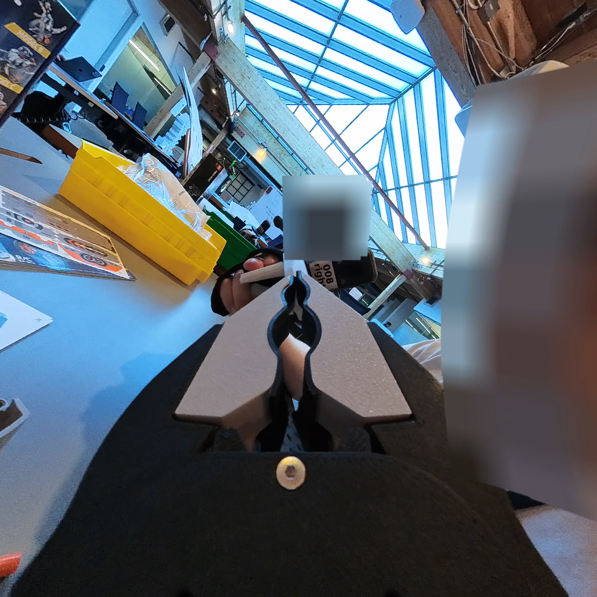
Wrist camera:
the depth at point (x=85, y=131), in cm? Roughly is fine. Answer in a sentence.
The distance from the camera to point (x=85, y=131) is 380 cm.
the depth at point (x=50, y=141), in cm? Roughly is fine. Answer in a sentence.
The distance from the camera to point (x=50, y=141) is 66 cm.
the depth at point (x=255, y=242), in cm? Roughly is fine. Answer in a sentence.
The distance from the camera to point (x=255, y=242) is 124 cm.
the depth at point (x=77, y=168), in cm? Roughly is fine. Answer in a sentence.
The distance from the camera to point (x=77, y=168) is 43 cm.
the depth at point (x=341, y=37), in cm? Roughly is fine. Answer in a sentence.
The distance from the camera to point (x=341, y=37) is 476 cm.
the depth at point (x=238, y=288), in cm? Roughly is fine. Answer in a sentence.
The distance from the camera to point (x=238, y=288) is 25 cm.
